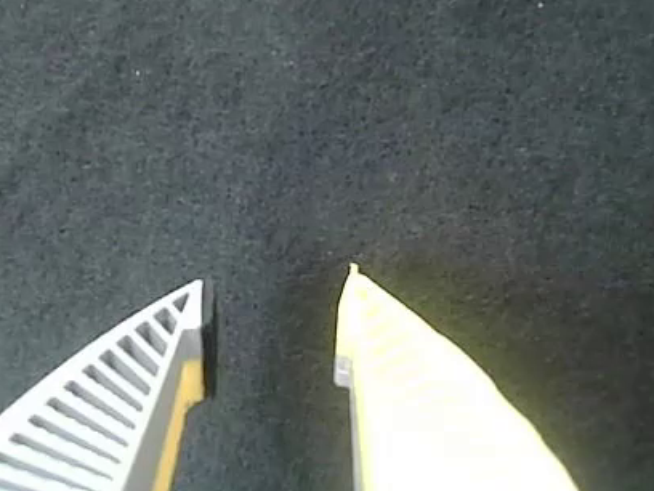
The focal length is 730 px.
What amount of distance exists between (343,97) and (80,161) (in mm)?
56

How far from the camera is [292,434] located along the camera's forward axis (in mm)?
143

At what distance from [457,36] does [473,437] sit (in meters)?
0.08

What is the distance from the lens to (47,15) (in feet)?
0.48

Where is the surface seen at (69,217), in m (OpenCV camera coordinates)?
(-0.054, -0.006, 0.148)

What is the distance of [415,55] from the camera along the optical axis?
13.9 cm

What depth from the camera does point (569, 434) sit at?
137 millimetres

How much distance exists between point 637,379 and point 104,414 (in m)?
0.09

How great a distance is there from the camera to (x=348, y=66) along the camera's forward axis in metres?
0.14

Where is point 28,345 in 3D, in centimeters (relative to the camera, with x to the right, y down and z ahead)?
(-6.3, 2.1, 15.0)

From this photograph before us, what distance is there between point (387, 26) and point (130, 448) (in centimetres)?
9.0

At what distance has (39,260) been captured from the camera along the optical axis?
0.490ft

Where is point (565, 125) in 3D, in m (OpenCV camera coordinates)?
(0.043, -0.022, 0.136)

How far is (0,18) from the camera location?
149mm

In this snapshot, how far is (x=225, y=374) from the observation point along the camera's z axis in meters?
0.14

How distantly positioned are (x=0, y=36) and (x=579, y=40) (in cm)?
11.7

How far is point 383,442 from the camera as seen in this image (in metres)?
0.09

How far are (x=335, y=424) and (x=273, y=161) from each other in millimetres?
52
